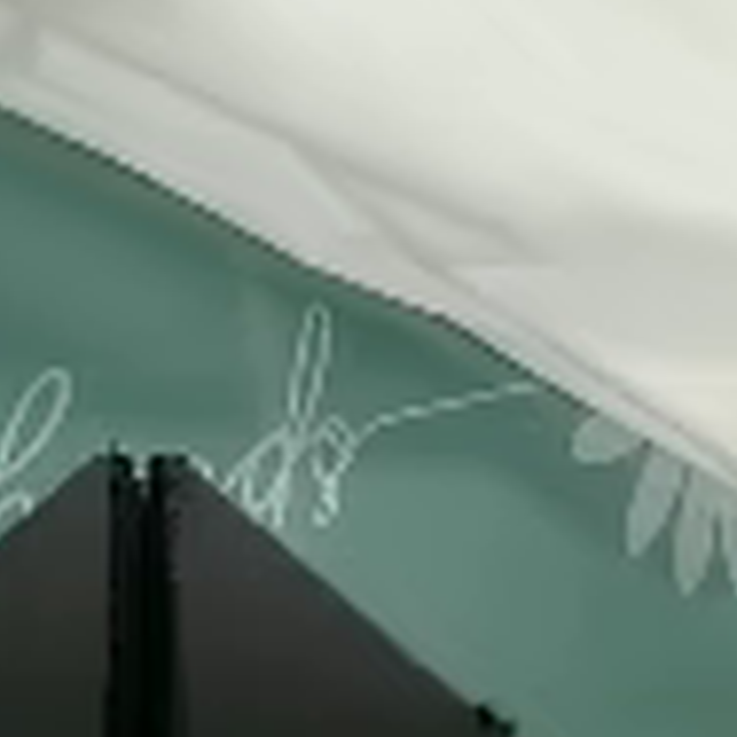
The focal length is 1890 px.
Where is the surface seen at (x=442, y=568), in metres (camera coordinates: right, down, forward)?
(0.016, 0.043, 0.411)

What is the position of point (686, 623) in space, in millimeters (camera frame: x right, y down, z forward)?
(75, 60, 465)

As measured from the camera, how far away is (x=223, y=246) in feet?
1.22

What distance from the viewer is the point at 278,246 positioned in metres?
0.37

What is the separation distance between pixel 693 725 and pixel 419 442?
0.11 meters

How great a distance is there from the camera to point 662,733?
45.8cm

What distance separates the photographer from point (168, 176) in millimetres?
353

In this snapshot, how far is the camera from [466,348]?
41.5 centimetres

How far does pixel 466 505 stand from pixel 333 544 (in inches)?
1.53

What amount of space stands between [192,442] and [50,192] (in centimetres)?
5.7

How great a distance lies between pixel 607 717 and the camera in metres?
0.45

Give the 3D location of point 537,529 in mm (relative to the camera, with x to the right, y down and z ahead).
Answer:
(37, 36, 431)

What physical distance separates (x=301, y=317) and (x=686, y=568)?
133 mm

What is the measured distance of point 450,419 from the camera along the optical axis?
413mm

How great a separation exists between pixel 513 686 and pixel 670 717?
0.176 ft

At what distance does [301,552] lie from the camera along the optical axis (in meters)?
0.38

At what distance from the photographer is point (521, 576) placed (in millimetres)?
427

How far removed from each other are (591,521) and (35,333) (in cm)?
15.5
